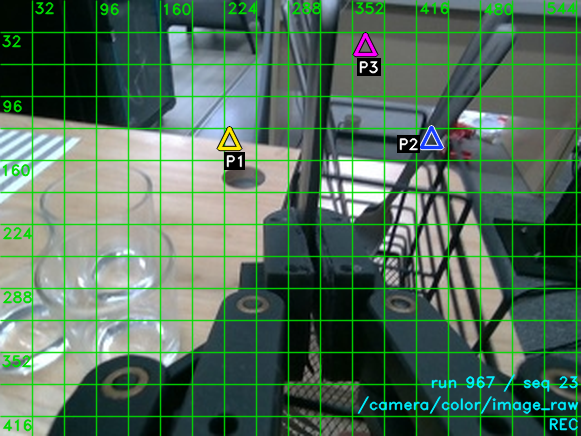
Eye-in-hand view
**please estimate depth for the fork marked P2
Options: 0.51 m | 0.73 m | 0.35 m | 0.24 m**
0.24 m

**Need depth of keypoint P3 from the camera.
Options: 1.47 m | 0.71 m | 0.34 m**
1.47 m

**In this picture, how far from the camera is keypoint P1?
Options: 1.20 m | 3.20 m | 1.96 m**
1.96 m

